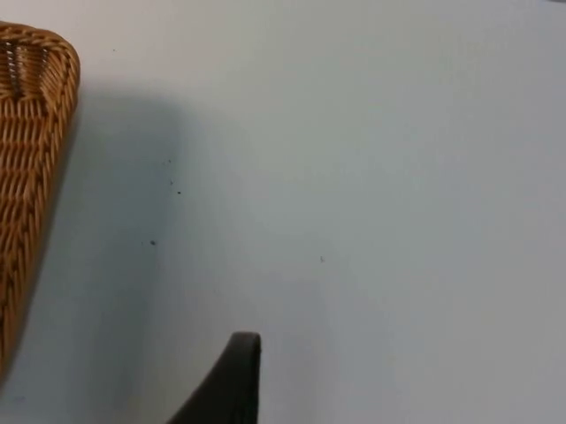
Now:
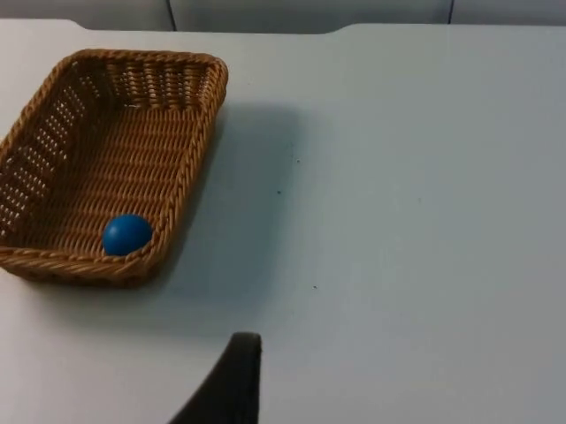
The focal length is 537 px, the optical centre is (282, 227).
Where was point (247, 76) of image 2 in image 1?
[112, 39]
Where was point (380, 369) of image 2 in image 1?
out of view
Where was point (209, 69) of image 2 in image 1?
[51, 55]
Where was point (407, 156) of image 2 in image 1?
[311, 194]
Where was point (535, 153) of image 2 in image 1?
[454, 197]
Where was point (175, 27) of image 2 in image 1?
out of view
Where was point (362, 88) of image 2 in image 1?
[264, 77]
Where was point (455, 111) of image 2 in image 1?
[372, 126]
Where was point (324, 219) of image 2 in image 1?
[207, 289]
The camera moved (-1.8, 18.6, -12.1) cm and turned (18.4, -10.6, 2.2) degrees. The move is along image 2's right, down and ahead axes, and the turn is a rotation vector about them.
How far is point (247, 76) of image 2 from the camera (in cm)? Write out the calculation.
Same point in image 1: (112, 39)
Lens distortion: small
Without the rotation = (112, 39) rotated by (-18.4, 10.6, -2.2) degrees = (220, 227)
Shift in y = 227 - 76 = 151 px
Pixels from centre = 227 - 227 = 0 px
Depth = (focal length × move down - pixels from centre × move ahead) / shift = (537 × 18.6 - 0 × (-12.1)) / 151 = (9988.2 - 0) / 151 = 9988.2 / 151 = 66.1 cm
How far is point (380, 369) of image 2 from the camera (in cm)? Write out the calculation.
Same point in image 1: out of view, so can't triangulate
Estimated depth ≈ 40.7 cm
